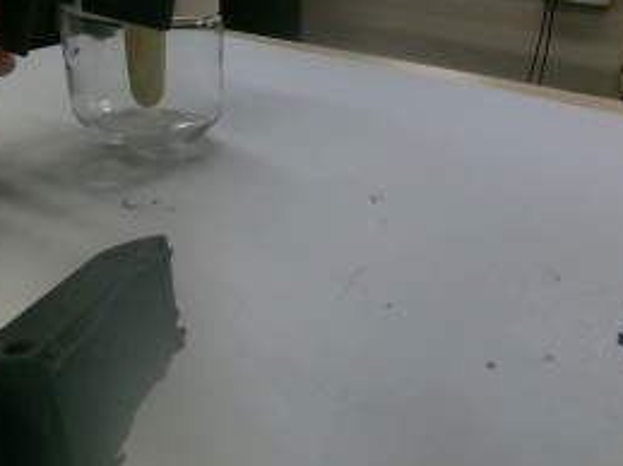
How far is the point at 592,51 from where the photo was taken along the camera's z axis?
1322 mm

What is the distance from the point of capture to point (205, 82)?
0.303m

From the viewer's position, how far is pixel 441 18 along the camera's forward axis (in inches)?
58.90

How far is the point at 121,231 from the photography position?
261mm

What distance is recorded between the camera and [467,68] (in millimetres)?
1524

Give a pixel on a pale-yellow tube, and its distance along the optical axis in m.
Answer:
(145, 63), 0.282 m

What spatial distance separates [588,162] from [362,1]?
4.796ft

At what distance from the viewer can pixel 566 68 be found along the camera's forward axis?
137.6 centimetres

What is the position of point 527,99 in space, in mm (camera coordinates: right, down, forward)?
(178, -110, 413)

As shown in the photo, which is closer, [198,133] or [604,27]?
[198,133]

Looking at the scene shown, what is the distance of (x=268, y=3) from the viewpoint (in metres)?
1.526

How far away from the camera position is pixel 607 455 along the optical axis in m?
0.148

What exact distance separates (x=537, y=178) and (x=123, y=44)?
24.0 cm

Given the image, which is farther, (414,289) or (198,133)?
(198,133)

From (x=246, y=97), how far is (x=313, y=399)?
30.7 cm

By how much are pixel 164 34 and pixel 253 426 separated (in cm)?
20.7

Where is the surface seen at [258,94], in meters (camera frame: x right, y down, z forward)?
(-0.042, -0.113, 0.428)

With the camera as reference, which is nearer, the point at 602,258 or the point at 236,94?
the point at 602,258
